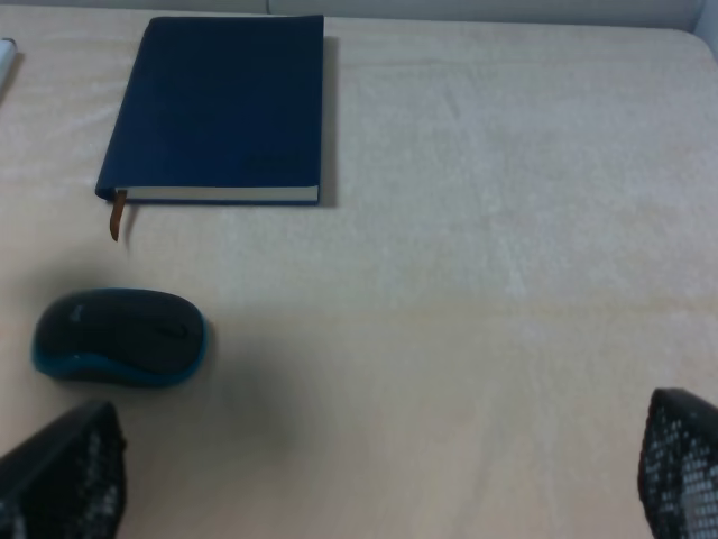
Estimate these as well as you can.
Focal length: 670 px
Input: Sweeping your gaze down the frame from its upper edge, which would you notice first, the mouse or the navy notebook?
Output: The navy notebook
Input: To centre the navy notebook in a zoomed-in view, which direction should the view window pan, right or left?
Output: Left
Input: Is it false that the mouse sits right of the photo's centre?
Output: Yes
